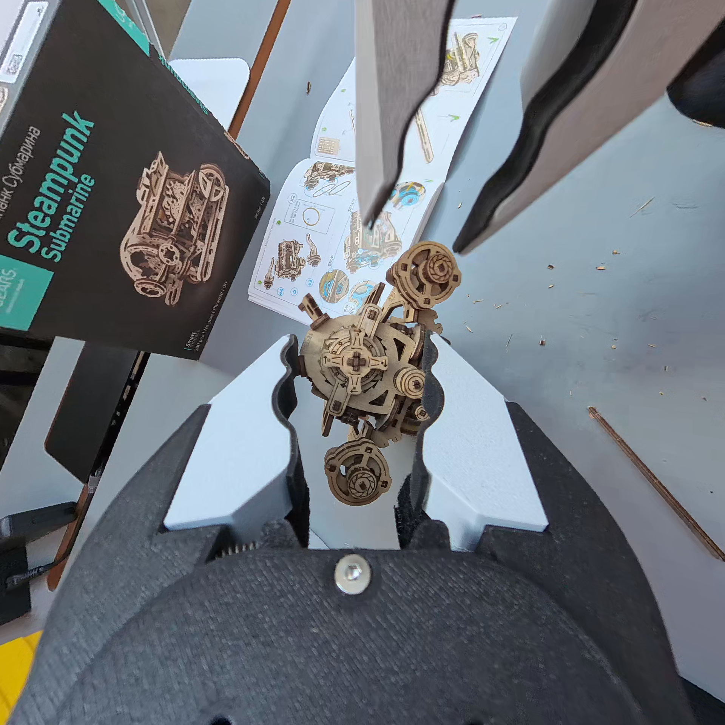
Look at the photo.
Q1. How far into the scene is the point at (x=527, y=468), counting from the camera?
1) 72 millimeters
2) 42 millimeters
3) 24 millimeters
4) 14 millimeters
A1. 1

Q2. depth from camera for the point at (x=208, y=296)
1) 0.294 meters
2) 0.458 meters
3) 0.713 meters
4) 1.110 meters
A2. 1

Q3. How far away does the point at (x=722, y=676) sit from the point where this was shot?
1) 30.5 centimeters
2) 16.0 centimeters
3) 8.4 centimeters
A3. 2

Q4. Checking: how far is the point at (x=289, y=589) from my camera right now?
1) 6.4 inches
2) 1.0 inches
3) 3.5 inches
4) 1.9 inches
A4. 4

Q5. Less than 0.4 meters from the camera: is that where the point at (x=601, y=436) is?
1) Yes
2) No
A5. 1

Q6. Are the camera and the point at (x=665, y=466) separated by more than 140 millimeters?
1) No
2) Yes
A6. 2

